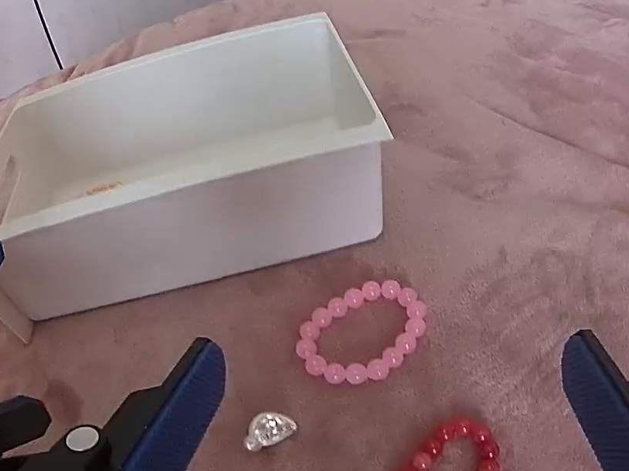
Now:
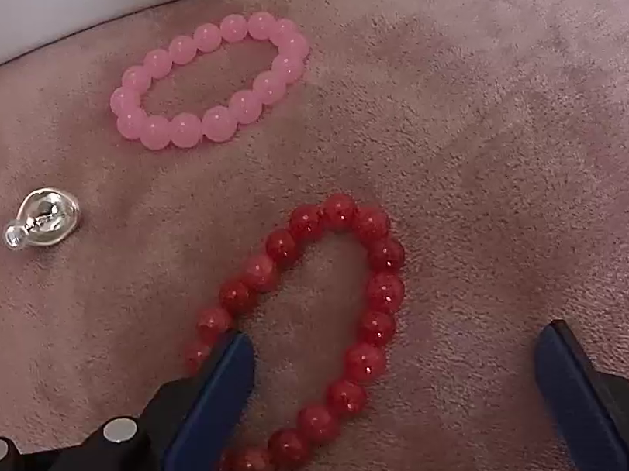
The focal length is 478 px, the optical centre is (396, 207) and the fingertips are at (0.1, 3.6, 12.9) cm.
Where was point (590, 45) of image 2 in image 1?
[609, 291]
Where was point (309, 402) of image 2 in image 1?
out of view
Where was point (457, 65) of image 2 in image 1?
[523, 325]
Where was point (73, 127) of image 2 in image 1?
[270, 364]
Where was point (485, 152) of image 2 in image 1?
[542, 385]
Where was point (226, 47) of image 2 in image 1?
[368, 305]
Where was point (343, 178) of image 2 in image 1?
[461, 406]
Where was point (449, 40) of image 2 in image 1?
[517, 305]
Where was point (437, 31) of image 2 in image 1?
[509, 297]
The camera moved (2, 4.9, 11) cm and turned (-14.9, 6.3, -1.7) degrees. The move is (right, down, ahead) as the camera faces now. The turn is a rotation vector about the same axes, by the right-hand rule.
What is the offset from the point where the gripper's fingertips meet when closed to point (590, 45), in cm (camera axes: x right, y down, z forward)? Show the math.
In image 1: (609, 291)
Lens distortion: too large to triangulate
Estimated depth ≈ 17.9 cm
Right of the camera ≈ 8.1 cm
Down from the camera ≈ -6.8 cm
From the fingertips = (right, down, depth) - fingertips = (8.1, -6.8, 17.9) - (0.1, 3.6, 12.9) = (8.0, -10.4, 5.0) cm
Between the fingers? no
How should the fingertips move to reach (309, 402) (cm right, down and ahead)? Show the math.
In image 1: out of view, so can't triangulate
Estimated depth ≈ 10.4 cm
Right of the camera ≈ -2.0 cm
Down from the camera ≈ 4.6 cm
From the fingertips = (right, down, depth) - fingertips = (-2.0, 4.6, 10.4) - (0.1, 3.6, 12.9) = (-2.1, 1.0, -2.5) cm
Between the fingers? maybe
